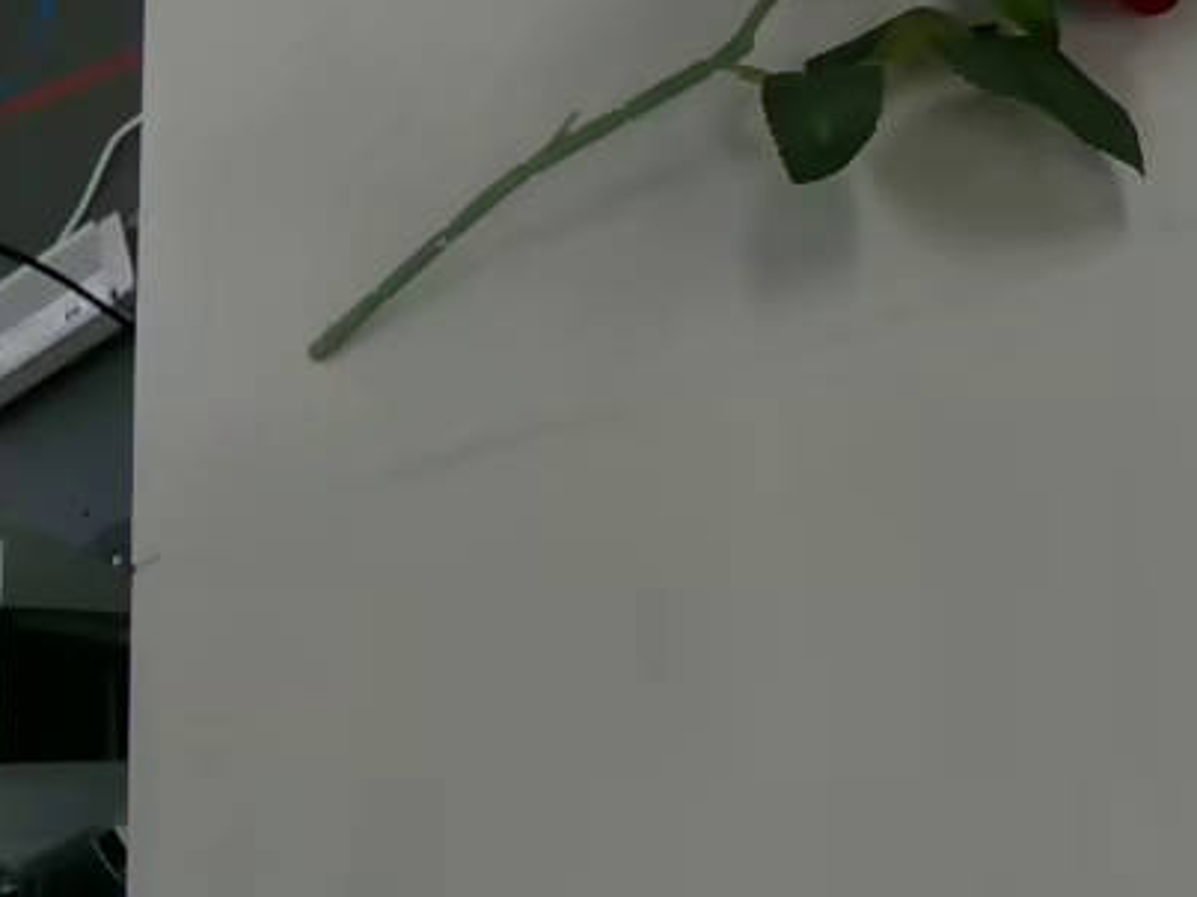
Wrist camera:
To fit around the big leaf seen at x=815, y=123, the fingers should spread 2.8 cm.
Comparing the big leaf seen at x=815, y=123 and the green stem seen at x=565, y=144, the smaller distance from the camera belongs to the big leaf.
